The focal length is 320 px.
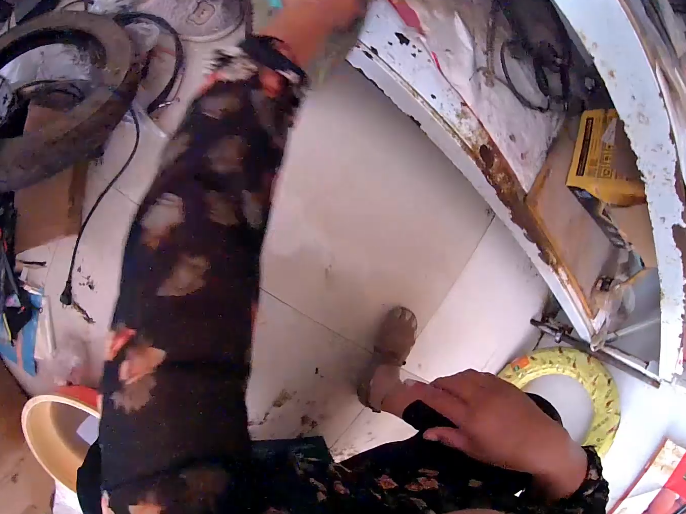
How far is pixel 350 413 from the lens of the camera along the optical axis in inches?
28.35

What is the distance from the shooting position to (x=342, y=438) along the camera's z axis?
2.408 feet

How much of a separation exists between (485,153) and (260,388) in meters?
0.625

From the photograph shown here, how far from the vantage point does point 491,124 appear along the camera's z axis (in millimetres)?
412

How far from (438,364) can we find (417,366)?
73 millimetres

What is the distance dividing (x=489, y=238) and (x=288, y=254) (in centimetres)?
50.8

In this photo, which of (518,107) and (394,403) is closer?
(518,107)

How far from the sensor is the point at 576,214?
1.665 ft

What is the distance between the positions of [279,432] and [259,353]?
0.771ft

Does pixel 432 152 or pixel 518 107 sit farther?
pixel 432 152

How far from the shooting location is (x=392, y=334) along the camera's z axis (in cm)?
68.2

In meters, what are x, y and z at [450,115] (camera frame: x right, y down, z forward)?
(0.148, -0.200, 0.390)

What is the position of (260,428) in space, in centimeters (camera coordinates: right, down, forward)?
(-19.9, 40.3, 64.1)

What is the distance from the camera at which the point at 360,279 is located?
64.4cm

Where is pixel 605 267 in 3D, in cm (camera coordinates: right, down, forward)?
(65.9, 2.2, 58.5)

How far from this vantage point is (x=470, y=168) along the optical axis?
432 millimetres

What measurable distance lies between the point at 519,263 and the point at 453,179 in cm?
36.6

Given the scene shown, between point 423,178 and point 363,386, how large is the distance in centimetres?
47.4

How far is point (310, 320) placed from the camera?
2.072ft

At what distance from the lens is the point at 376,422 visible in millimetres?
761
